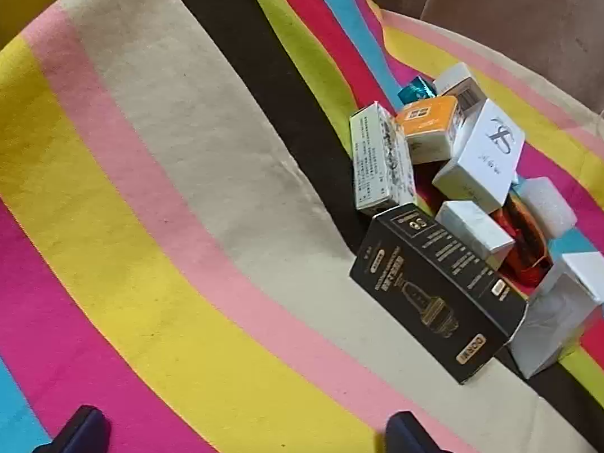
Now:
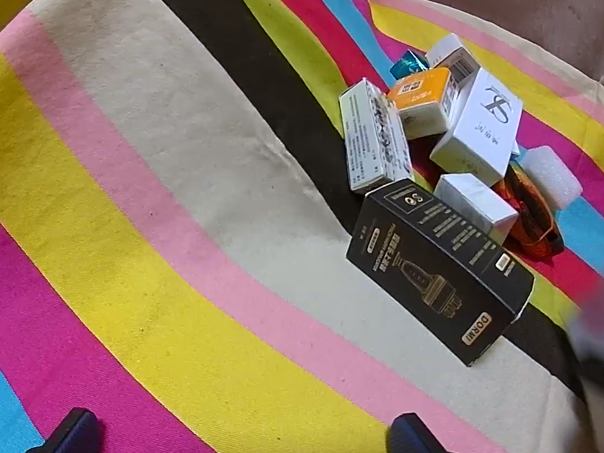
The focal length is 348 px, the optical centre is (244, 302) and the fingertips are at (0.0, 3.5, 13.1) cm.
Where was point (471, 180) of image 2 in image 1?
[471, 207]
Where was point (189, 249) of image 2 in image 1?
[200, 258]
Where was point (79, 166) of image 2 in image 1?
[97, 168]
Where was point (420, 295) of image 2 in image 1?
[419, 315]
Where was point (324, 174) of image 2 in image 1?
[333, 193]
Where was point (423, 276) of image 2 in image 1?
[423, 297]
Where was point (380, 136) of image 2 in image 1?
[388, 159]
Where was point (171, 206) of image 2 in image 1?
[185, 215]
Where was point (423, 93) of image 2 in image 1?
[431, 121]
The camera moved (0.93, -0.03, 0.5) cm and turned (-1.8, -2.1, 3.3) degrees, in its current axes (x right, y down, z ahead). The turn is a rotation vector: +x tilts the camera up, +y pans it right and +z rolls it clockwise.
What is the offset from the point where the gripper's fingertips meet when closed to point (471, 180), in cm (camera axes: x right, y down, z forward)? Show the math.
Match in image 1: (471, 207)
Lens distortion: too large to triangulate
Depth by eye ~ 15.8 cm
Right of the camera ~ 13.0 cm
Down from the camera ~ -7.0 cm
Offset = (right, down, depth) - fingertips = (13.0, -7.0, 15.8) - (0.0, 3.5, 13.1) = (13.0, -10.5, 2.7) cm
Is that point where the fingertips would close? no
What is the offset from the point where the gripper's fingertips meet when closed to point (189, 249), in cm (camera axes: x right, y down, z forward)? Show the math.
Match in image 1: (200, 258)
Lens distortion: small
Without the rotation = (200, 258) rotated by (1.8, 2.1, -3.3) degrees = (210, 249)
Shift in x = 210 - 189 = 21 px
Pixels from centre = 210 - 244 = -34 px
Depth = (focal length * move right - pixels from centre * move ahead) / shift = (348 * 0.93 - (-34) * 0.5) / 21 = (323.64 - (-17)) / 21 = 340.64 / 21 = 16.2 cm
Right of the camera = (x - centre x) * depth / focal length = (189 - 244) * 16.2 / 348 = -2.6 cm
Down from the camera = (y - centre y) * depth / focal length = (249 - 302) * 16.2 / 348 = -2.5 cm
Offset = (right, down, depth) - fingertips = (-2.6, -2.5, 16.2) - (0.0, 3.5, 13.1) = (-2.6, -6.0, 3.1) cm
Is that point where the fingertips would close? no
